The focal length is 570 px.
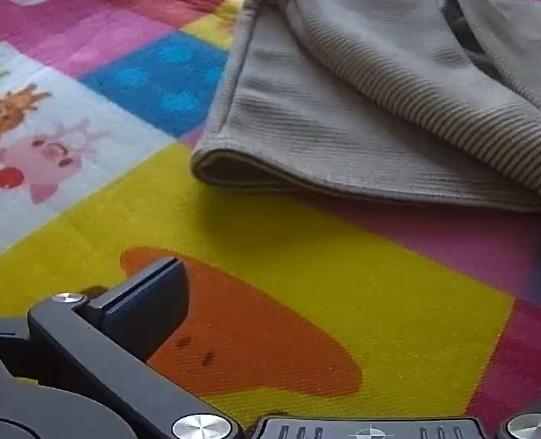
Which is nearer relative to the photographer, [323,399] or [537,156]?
[323,399]

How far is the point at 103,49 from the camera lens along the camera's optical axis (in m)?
0.369

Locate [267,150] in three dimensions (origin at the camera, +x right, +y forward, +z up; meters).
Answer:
(-0.001, 0.280, 0.034)

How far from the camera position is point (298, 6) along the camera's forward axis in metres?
0.378

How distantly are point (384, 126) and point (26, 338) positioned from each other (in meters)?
0.252

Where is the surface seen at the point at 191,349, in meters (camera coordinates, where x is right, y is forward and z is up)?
(-0.030, 0.206, -0.048)

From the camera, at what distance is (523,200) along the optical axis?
0.260 m

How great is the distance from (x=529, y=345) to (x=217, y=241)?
13.8 centimetres

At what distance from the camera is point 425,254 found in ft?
0.798

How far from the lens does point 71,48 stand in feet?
1.221

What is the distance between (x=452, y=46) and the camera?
348 mm

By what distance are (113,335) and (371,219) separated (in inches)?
6.72

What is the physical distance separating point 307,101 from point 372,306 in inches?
5.79

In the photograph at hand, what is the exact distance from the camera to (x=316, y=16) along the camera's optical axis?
1.174 ft

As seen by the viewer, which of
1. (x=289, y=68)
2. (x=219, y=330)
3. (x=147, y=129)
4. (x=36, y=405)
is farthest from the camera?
(x=289, y=68)

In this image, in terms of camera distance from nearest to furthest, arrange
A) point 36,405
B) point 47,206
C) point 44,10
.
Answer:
point 36,405, point 47,206, point 44,10

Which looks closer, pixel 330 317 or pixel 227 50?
pixel 330 317

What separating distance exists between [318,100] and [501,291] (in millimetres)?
158

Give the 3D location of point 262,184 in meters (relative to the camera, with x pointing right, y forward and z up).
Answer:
(-0.004, 0.269, 0.016)

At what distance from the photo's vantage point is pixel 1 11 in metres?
0.392

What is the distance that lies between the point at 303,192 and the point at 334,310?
0.069m

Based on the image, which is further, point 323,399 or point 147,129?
point 147,129

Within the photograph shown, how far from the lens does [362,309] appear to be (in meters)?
0.222
